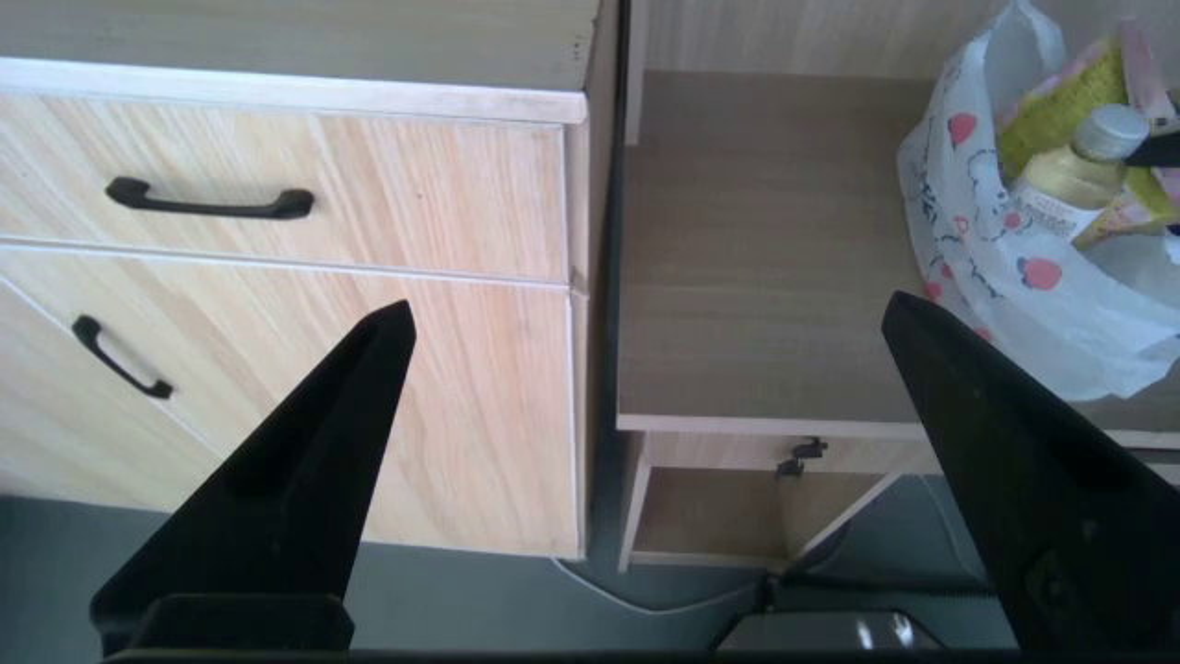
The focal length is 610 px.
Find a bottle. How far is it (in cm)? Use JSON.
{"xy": [1066, 187], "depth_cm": 46.1}
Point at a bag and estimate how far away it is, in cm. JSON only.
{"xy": [1079, 329], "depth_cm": 45.4}
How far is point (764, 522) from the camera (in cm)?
103.9
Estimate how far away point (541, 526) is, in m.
0.89
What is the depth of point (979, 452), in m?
0.10
